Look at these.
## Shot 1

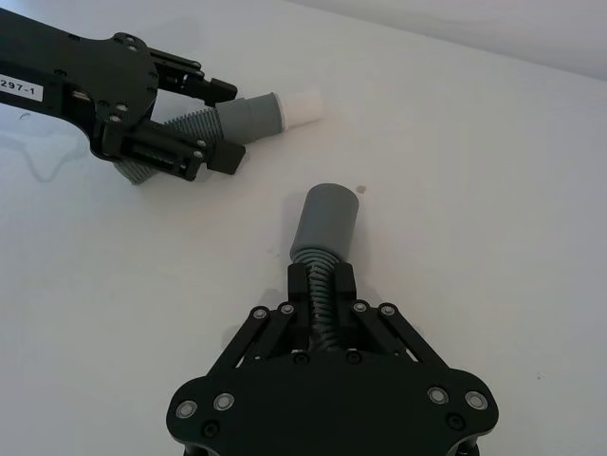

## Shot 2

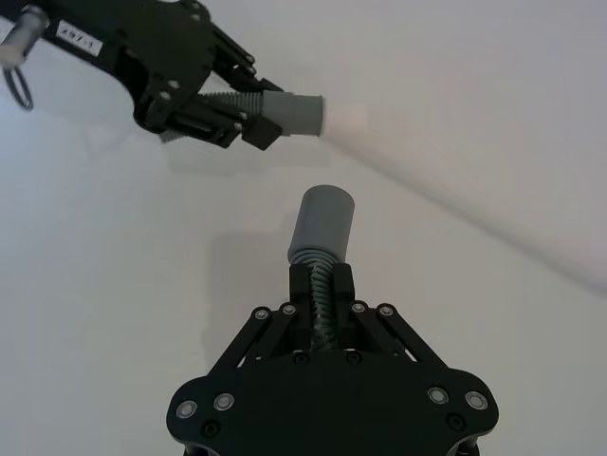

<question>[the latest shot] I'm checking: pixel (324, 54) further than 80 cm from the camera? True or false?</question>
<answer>False</answer>
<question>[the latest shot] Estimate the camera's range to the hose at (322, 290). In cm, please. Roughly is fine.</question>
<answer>The hose at (322, 290) sits about 16 cm away.</answer>
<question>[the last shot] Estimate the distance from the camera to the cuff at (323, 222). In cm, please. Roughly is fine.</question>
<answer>18 cm, roughly.</answer>
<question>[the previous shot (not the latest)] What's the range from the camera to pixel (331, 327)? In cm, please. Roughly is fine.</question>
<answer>Close to 16 cm.</answer>
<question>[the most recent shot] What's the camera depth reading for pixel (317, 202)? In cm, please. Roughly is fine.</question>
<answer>About 19 cm from the camera.</answer>
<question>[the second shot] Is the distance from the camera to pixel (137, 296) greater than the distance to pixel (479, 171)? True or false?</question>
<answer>False</answer>
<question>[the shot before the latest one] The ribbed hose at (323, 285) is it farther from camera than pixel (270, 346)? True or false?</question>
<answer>True</answer>
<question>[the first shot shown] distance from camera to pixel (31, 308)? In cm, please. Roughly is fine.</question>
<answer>I'd estimate 20 cm.</answer>
